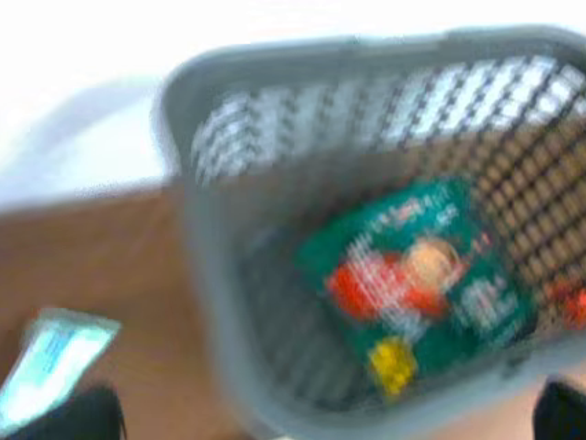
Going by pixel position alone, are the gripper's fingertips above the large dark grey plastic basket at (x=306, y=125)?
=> No.
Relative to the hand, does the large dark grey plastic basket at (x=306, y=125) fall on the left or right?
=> Left.
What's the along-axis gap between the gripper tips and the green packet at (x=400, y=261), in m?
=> 0.400 metres.
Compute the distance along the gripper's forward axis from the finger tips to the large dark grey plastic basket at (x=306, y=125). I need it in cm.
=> 35.2 centimetres.
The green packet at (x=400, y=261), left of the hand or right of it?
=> Right.
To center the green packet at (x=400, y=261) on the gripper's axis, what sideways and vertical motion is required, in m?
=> Right 0.071 metres, down 0.176 metres.
